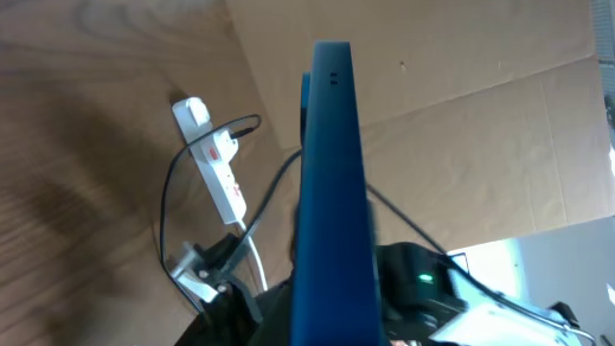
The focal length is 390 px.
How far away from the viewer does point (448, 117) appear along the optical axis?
91.9 cm

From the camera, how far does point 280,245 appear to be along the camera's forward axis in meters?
0.844

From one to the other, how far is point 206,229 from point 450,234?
27.37 inches

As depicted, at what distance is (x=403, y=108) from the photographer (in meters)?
0.932

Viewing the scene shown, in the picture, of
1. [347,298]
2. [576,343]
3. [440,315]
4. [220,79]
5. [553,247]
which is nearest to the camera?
[347,298]

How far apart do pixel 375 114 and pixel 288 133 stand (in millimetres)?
231

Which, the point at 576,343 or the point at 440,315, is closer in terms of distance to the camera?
the point at 440,315

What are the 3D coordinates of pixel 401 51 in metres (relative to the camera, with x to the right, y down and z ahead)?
(0.219, -0.284, 0.887)

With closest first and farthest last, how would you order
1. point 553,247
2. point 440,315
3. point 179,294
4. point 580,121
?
point 440,315 < point 179,294 < point 580,121 < point 553,247

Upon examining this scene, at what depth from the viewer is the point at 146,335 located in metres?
0.405

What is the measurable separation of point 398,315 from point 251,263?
387 mm

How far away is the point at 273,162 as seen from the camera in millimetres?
943

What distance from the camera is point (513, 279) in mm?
3671

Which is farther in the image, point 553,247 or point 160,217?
point 553,247

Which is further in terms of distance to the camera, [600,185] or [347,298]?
[600,185]

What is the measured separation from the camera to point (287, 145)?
1030mm

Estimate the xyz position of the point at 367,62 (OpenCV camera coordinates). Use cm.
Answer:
(14.5, -26.4, 91.1)

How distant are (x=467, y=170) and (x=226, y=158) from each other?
64.1 cm

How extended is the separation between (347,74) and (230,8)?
0.925 metres

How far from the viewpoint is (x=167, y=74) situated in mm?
589

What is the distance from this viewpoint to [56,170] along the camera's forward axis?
35.8 centimetres

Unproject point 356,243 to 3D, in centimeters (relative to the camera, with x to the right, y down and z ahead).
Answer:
(0.9, 1.3, 7.2)

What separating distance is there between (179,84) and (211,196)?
0.603ft
